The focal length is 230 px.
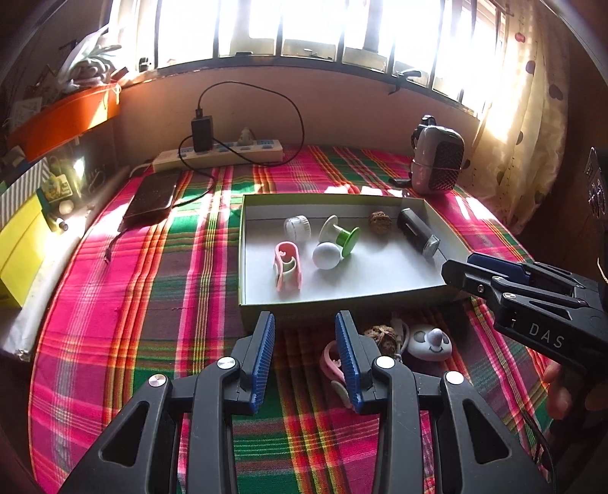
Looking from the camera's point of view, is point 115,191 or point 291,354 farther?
point 115,191

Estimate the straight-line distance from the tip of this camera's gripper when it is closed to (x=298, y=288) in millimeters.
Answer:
74

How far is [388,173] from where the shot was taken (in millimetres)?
443

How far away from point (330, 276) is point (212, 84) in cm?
47.4

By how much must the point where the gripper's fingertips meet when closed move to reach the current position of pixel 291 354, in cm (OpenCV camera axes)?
(-0.9, 3.6, 3.1)

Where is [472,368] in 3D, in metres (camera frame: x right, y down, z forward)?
(0.152, 0.100, 0.154)

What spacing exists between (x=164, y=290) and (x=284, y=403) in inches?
5.68

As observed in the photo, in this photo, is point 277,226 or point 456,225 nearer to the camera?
point 277,226

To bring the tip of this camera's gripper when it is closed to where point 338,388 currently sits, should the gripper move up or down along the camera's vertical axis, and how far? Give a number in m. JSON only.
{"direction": "down", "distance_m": 0.050}

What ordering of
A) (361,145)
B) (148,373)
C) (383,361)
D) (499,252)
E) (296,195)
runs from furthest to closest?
(361,145)
(499,252)
(296,195)
(148,373)
(383,361)

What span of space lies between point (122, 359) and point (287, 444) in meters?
0.142

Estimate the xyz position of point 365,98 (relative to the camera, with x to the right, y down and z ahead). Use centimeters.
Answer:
(15.0, -38.7, 45.9)

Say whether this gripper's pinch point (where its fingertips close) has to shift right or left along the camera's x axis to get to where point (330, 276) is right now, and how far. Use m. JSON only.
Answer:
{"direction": "right", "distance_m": 0.025}

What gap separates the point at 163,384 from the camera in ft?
0.202

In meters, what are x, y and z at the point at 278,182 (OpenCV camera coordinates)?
(-0.039, -0.118, 0.352)

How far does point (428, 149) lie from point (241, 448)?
17.57 inches

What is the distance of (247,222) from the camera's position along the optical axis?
0.869 feet

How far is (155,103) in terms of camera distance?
355mm

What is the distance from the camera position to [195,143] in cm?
37.1

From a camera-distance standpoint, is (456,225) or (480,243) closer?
(480,243)

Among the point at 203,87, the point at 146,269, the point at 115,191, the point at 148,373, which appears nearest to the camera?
the point at 148,373

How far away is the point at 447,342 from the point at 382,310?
0.063 meters

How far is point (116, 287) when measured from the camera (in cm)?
18.0

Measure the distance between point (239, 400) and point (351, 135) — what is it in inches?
23.66

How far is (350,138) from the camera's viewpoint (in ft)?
1.742

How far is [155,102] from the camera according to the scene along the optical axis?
13.98 inches

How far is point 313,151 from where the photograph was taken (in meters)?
0.485
